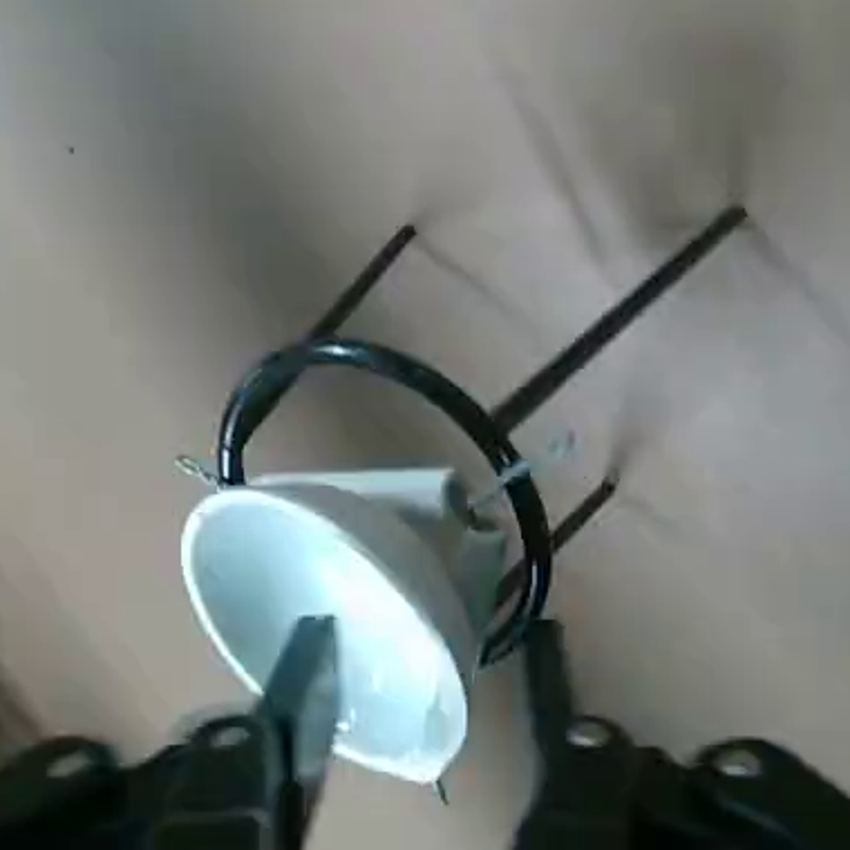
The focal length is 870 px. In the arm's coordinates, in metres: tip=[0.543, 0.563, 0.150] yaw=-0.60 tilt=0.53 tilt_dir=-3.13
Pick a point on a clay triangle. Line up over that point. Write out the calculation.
Clay triangle: at (513, 475)
Going straight down, the gripper lands at: (459, 621)
Offset right in the image ≈ 0.004 m
Offset up in the image ≈ 0.024 m
Image right, in the arm's axes = (cos(yaw), sin(yaw)) = (cos(-0.60), sin(-0.60)) = (0.825, -0.565)
Image up, in the arm's axes = (-sin(yaw), cos(yaw)) = (0.565, 0.825)
Move = offset right × image right + offset up × image up = 0.004 × (0.825, -0.565) + 0.024 × (0.565, 0.825) = (0.017, 0.018) m
Goal = tip + move = (0.543, 0.563) + (0.017, 0.018) = (0.560, 0.581) m
Distance to move = √(0.017² + 0.018²) = 0.025 m
Lined up already (within 0.02 m)? 0.025 ≥ 0.02, so no
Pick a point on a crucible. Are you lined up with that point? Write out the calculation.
Crucible: at (392, 647)
Going straight down, the gripper lands at: (459, 621)
Offset right in the image ≈ -0.011 m
Offset up in the image ≈ -0.005 m
Image right, in the arm's axes = (cos(yaw), sin(yaw)) = (cos(-0.60), sin(-0.60)) = (0.825, -0.565)
Image up, in the arm's axes = (-sin(yaw), cos(yaw)) = (0.565, 0.825)
Move = offset right × image right + offset up × image up = -0.011 × (0.825, -0.565) + (-0.005) × (0.565, 0.825) = (-0.012, 0.002) m
Goal = tip + move = (0.543, 0.563) + (-0.012, 0.002) = (0.531, 0.565) m
Distance to move = √((-0.012)² + 0.002²) = 0.012 m
Lined up (within 0.02 m)? 0.012 < 0.02, so yes
